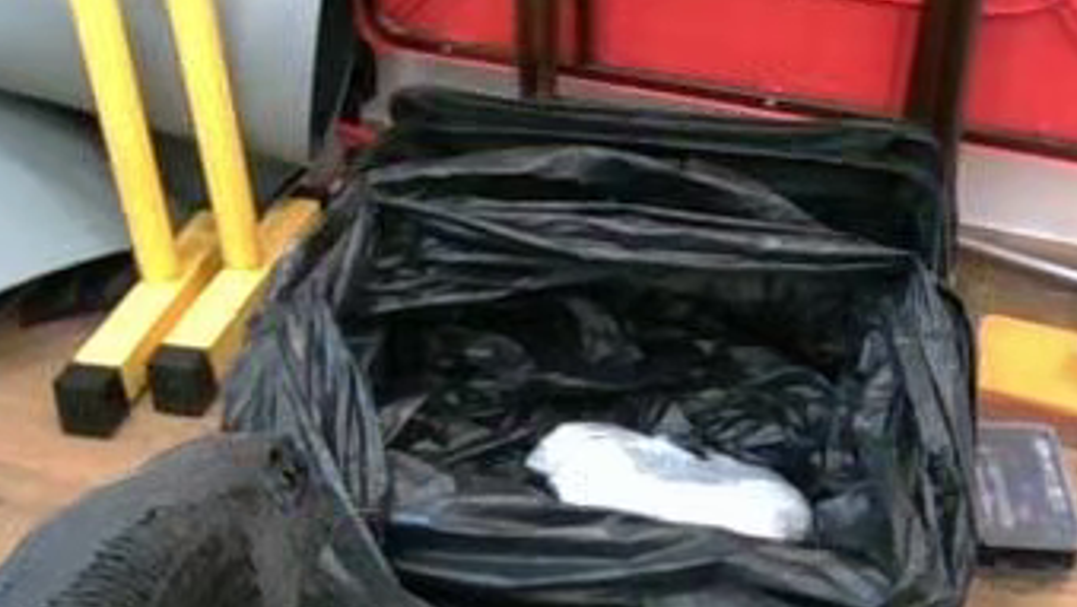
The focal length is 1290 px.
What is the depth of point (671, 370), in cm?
104.5
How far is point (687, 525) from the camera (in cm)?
81.0
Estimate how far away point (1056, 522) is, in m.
1.06
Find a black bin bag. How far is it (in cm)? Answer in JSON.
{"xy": [528, 268], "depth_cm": 96.2}
